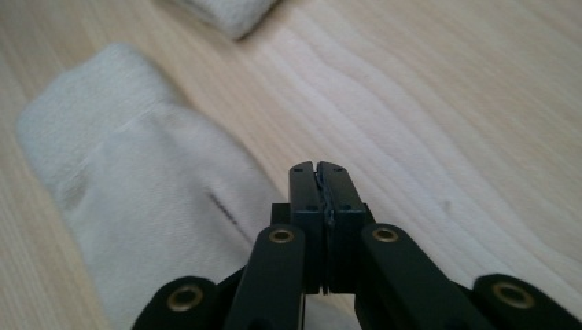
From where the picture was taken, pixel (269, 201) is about 131 millimetres away.
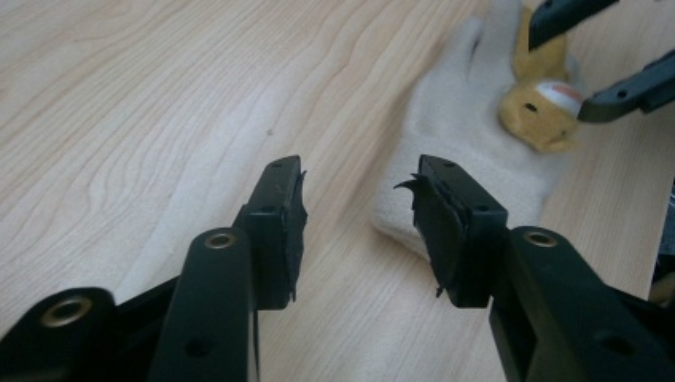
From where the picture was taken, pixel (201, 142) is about 187 millimetres away.
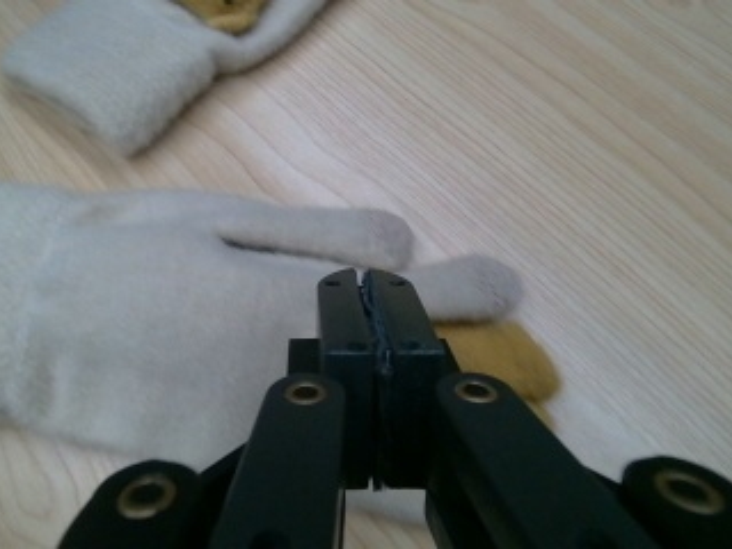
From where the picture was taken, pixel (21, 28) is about 201 millimetres away.
